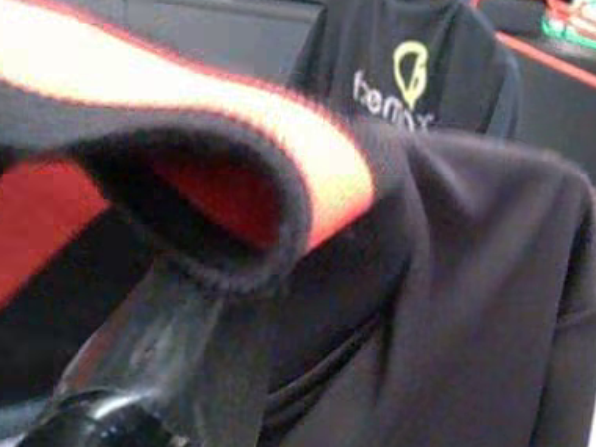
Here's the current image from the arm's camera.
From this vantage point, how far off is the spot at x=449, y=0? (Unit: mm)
That's 680 millimeters.
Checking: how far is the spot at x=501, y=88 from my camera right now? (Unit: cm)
Somewhere near 65.4 centimeters.
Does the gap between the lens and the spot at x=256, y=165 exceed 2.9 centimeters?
yep
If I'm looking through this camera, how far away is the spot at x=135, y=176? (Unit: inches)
It's 2.7 inches away.
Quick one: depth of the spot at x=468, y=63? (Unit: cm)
It's about 67.6 centimeters away.
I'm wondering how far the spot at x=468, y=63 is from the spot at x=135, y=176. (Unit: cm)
About 66.3 centimeters, straight-line.
